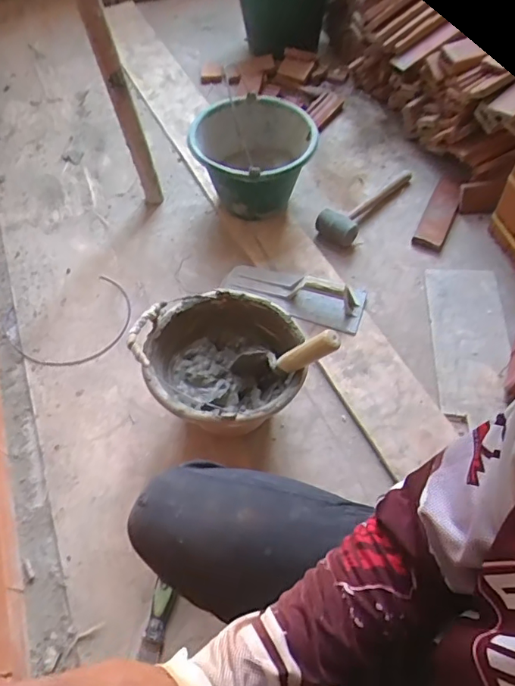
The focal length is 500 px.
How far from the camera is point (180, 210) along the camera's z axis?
1176 millimetres

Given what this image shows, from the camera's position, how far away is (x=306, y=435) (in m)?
0.897

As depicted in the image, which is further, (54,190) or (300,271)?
(54,190)

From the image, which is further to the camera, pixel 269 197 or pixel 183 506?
pixel 269 197

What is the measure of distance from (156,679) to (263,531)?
20.4 cm

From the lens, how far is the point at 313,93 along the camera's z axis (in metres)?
1.405

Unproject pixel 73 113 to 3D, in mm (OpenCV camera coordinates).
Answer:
(-500, -625, 1364)

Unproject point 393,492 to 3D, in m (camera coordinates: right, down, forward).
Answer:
(0.125, 0.137, 0.460)

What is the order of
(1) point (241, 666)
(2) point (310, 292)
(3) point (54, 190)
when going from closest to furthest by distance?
(1) point (241, 666)
(2) point (310, 292)
(3) point (54, 190)

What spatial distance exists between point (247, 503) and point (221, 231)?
711 millimetres

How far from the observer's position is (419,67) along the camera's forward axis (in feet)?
3.958

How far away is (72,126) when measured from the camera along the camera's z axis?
52.89 inches

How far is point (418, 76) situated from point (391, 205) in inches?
13.17

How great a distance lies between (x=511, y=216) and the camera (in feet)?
3.395

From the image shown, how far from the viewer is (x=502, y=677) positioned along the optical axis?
29.2cm

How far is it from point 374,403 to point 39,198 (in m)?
0.916

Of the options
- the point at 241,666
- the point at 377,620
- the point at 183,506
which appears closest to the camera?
the point at 241,666

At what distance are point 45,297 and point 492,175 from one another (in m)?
1.022

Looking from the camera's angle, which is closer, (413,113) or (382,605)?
(382,605)

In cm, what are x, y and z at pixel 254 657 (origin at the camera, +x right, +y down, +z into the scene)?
(-0.3, 23.5, 37.4)

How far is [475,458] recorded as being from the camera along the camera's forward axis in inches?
14.69

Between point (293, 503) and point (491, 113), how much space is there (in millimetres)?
923

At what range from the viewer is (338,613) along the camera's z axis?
15.79 inches
